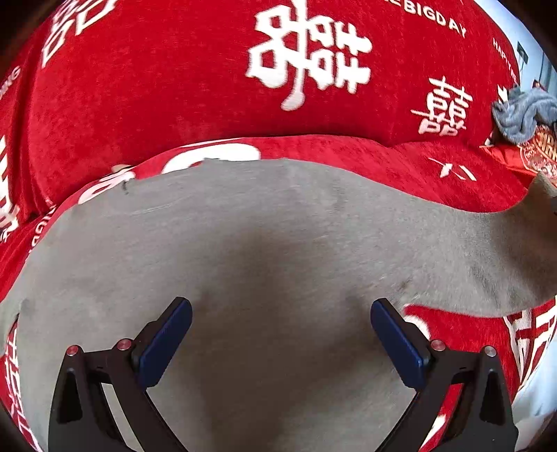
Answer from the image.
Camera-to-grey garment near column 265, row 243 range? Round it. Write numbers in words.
seventeen centimetres
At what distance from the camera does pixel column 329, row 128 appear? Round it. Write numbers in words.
thirty-two centimetres
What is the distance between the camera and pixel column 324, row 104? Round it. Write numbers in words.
twenty-seven centimetres
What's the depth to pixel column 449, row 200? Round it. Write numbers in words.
twenty-seven centimetres
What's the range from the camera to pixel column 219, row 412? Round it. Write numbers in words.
nine centimetres
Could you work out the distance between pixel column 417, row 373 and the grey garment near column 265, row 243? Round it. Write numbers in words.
fourteen centimetres
